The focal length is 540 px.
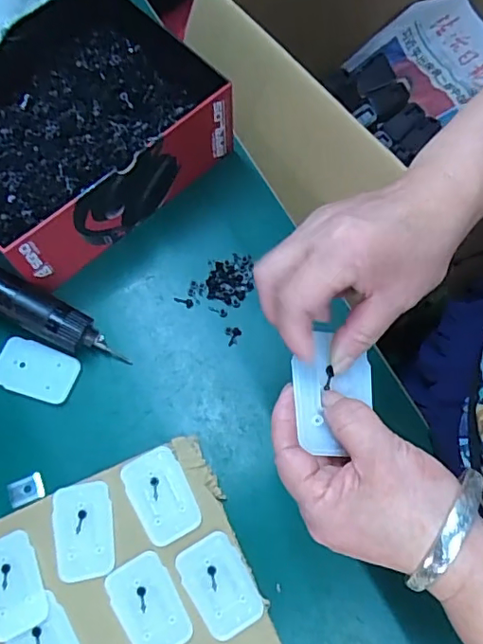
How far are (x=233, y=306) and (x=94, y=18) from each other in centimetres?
31.9

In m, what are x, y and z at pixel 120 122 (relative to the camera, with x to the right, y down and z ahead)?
(-0.123, -0.203, 0.563)

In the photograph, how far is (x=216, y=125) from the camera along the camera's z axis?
0.508m

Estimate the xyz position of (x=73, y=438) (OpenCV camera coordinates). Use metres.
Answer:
(-0.140, 0.097, 0.450)

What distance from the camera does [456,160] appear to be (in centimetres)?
27.6

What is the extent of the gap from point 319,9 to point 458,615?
2.403 ft

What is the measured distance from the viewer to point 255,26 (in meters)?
0.527

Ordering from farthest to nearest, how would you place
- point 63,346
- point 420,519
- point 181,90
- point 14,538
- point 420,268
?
point 181,90
point 63,346
point 14,538
point 420,268
point 420,519

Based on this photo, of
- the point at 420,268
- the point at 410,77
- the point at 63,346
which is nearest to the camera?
the point at 420,268

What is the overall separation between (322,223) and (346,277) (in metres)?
0.032

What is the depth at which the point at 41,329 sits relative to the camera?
1.507ft

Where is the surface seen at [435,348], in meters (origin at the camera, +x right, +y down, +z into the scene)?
(0.177, 0.024, 0.493)

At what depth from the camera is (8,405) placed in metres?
0.459

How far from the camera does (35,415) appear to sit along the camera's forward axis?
18.04 inches

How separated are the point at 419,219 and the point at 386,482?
127mm

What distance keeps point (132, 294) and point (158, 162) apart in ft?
0.392

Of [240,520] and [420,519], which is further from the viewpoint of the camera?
[240,520]

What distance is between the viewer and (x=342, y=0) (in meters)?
0.740

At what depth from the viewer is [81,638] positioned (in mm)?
391

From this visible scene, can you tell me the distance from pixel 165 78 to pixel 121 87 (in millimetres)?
47

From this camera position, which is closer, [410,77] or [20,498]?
[20,498]

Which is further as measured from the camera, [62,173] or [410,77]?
[410,77]

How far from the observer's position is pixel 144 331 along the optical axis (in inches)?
19.37
